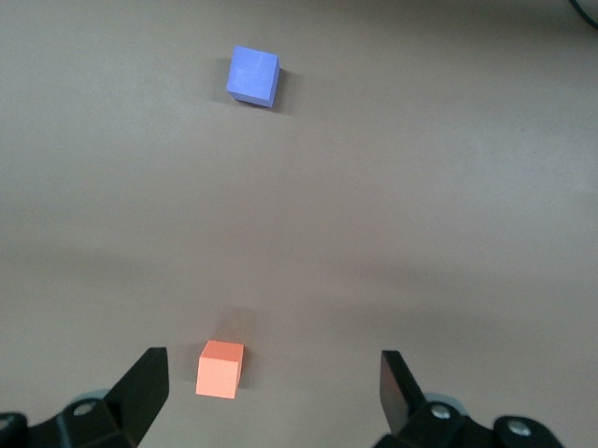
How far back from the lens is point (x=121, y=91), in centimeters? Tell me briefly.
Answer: It's 54.2cm away.
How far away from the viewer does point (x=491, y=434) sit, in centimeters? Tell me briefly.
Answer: Looks like 10.0cm.
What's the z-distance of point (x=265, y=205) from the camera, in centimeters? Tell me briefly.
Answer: The depth is 57.2cm.
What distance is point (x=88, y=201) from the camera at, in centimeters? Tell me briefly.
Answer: 56.7cm.
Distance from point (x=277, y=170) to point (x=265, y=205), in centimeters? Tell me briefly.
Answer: About 5.8cm.
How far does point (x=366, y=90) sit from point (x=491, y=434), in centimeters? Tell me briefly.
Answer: It's about 52.1cm.
